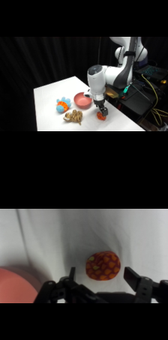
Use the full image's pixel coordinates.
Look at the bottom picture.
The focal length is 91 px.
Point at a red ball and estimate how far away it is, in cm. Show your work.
Pixel: (103, 265)
Endpoints: (85, 265), (120, 265)
Span in the image = 120 − 85 = 35 px
Real span ≈ 6.4 cm
Depth = focal length × real span / span in the image = 91 × 6.4 / 35 = 16.6 cm
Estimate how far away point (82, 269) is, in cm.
20.8
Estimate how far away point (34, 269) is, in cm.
20.4
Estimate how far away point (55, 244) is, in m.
0.200
